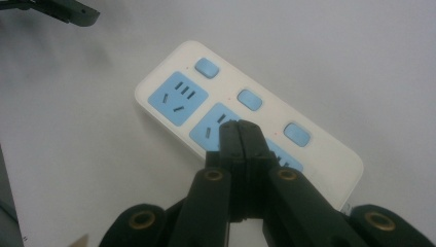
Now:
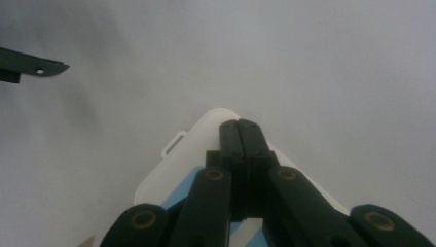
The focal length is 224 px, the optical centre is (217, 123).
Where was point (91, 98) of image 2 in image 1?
[104, 50]
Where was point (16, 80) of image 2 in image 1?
[64, 20]
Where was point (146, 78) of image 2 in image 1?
[143, 37]
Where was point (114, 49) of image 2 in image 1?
[121, 21]
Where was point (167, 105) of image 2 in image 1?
[157, 53]
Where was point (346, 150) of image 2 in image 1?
[279, 76]
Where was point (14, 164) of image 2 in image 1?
[48, 92]
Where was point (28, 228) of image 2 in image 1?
[56, 134]
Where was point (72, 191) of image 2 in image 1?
[89, 109]
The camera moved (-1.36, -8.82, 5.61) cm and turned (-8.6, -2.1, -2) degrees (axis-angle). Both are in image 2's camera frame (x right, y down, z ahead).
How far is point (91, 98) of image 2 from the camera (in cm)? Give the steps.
In image 1: (104, 50)
Lens distortion: small
Without the rotation = (104, 50) rotated by (8.6, 2.1, 2) degrees = (111, 8)
Disparity in y = 8 - 98 = -90 px
Pixels from centre = 8 - 123 = -115 px
Depth = (focal length * move down - pixels from centre * move ahead) / disparity = (224 * (-8.82) - (-115) * 5.61) / (-90) = (-1975.68 - (-645.15)) / (-90) = -1330.53 / (-90) = 14.8 cm
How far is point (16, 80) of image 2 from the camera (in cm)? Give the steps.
In image 1: (64, 20)
Lens distortion: small
Without the rotation = (64, 20) rotated by (8.6, 2.1, 2) degrees = (68, -26)
Disparity in y = -26 - 80 = -106 px
Pixels from centre = -26 - 123 = -149 px
Depth = (focal length * move down - pixels from centre * move ahead) / disparity = (224 * (-8.82) - (-149) * 5.61) / (-106) = (-1975.68 - (-835.89)) / (-106) = -1139.79 / (-106) = 10.8 cm
